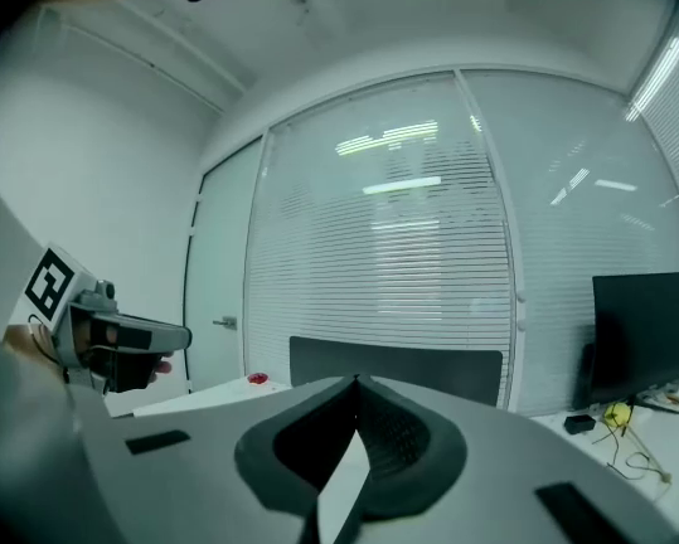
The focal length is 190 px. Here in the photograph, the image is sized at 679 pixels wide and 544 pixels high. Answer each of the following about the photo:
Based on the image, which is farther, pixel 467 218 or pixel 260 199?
pixel 260 199

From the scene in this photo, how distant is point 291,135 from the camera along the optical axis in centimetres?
104.6

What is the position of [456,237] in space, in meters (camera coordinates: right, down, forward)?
(0.395, -0.122, 0.570)

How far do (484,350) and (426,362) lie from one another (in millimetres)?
183

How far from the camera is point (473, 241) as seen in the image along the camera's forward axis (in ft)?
1.782

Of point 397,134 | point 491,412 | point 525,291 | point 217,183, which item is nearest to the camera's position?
point 491,412

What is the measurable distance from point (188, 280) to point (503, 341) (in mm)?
2016

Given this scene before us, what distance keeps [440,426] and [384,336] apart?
0.629 m

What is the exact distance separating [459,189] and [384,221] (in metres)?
0.303

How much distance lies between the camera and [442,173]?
0.617 metres

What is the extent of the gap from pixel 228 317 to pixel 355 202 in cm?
95.6

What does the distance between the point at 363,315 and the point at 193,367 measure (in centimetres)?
153.2

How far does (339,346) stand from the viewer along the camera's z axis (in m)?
0.661

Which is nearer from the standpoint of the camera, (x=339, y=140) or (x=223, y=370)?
(x=339, y=140)

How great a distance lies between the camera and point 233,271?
42.25 inches

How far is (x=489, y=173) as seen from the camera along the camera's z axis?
0.534m

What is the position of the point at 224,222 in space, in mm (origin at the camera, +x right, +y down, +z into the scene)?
(-790, -343, 1208)

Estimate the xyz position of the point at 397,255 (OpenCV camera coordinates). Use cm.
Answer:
(20.7, -6.2, 65.9)

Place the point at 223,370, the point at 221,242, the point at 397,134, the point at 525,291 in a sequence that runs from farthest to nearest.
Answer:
the point at 221,242, the point at 223,370, the point at 397,134, the point at 525,291

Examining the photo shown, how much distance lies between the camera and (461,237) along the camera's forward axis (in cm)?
56.3

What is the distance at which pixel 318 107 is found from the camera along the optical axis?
38.69 inches

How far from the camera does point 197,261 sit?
4.397 feet

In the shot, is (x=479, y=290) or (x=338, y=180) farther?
(x=338, y=180)
